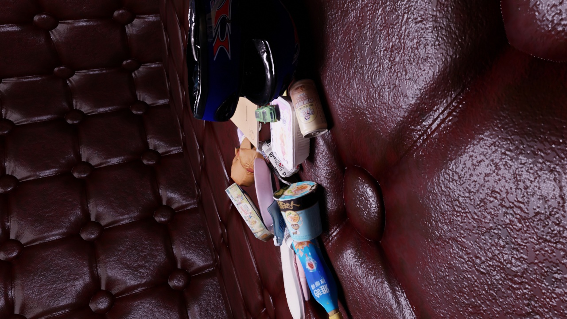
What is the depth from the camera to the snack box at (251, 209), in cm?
130.5
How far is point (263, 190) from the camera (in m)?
1.10
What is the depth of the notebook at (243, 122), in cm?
114.3
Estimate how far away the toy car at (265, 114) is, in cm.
98.7
